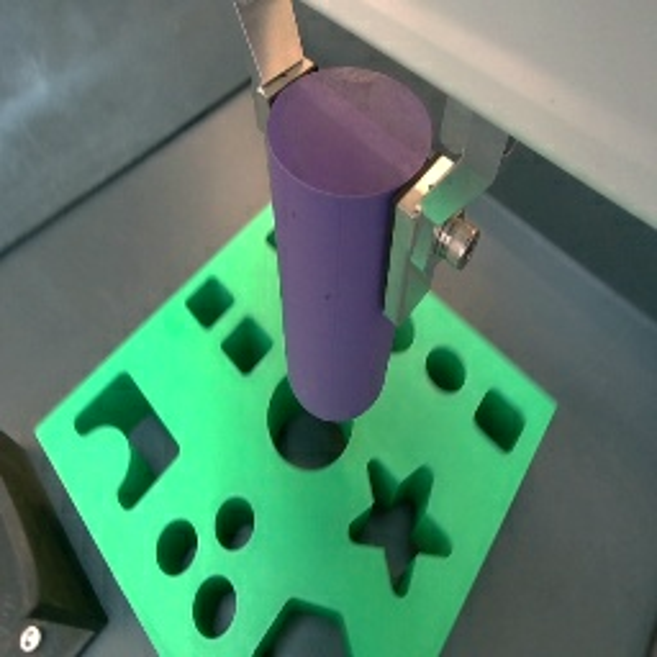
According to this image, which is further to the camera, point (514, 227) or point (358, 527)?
point (514, 227)

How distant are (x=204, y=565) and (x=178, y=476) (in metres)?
0.04

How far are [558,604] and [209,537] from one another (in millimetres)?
215

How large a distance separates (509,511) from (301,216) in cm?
23.6

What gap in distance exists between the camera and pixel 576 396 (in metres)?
0.31

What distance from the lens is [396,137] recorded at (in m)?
0.12

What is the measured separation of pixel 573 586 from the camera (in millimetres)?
252

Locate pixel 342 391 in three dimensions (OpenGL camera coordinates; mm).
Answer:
(9, -19, -163)

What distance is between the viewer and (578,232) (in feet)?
1.15

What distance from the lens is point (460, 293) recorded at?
1.141 ft

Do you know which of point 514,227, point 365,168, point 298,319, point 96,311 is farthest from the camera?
point 514,227

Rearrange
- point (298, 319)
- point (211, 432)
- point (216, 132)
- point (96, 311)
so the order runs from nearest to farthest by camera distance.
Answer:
point (298, 319) < point (211, 432) < point (96, 311) < point (216, 132)

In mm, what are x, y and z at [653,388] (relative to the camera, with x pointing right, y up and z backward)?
(261, -36, -312)

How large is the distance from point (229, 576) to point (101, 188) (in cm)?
32.4

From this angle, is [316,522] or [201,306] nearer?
[316,522]

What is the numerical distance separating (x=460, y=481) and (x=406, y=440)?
35mm

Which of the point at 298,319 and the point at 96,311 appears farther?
the point at 96,311

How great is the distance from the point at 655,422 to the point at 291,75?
13.07 inches

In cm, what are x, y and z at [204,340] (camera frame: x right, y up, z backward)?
(-7.8, -0.6, -26.6)

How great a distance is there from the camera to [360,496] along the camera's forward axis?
0.23m

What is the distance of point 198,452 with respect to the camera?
9.20 inches

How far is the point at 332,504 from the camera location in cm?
22.3

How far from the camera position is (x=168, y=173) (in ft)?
1.33
